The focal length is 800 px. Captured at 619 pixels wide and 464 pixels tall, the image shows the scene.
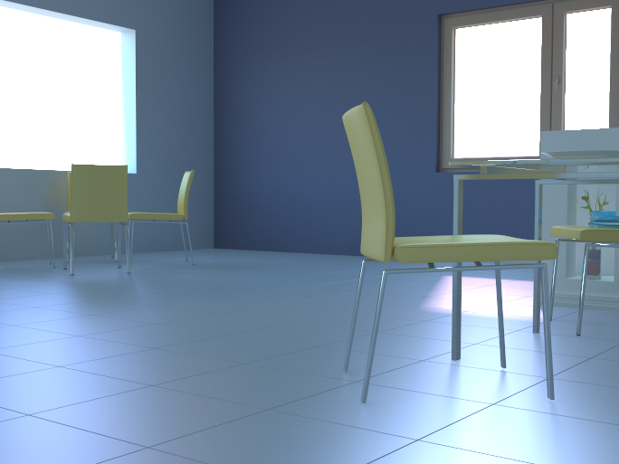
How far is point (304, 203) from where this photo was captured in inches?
287

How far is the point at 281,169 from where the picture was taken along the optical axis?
24.4 ft

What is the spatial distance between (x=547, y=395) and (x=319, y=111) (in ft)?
18.0

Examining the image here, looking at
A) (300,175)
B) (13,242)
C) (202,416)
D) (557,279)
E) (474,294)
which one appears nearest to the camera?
(202,416)

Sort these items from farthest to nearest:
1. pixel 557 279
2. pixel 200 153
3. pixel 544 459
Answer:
pixel 200 153, pixel 557 279, pixel 544 459

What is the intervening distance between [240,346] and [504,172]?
1.00 metres

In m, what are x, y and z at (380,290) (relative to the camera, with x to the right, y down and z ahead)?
(0.16, 0.14, 1.85)

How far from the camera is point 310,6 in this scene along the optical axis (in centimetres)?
719

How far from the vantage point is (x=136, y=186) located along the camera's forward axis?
284 inches

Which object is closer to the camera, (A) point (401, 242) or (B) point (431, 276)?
(A) point (401, 242)

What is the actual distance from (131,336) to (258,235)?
16.0 ft

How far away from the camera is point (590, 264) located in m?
3.55

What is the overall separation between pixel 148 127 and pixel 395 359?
537 cm

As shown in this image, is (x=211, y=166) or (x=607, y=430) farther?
(x=211, y=166)

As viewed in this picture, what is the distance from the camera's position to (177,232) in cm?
762

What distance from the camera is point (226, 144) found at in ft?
25.8

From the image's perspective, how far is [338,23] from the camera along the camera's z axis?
7.02 metres

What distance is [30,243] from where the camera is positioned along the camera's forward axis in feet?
21.0

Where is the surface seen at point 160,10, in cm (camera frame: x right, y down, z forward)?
(-135, -202, 738)

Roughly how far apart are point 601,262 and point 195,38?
5210mm

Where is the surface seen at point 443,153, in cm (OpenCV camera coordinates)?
(109, -64, 646)

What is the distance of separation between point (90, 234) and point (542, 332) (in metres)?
4.78

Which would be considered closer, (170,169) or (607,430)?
(607,430)
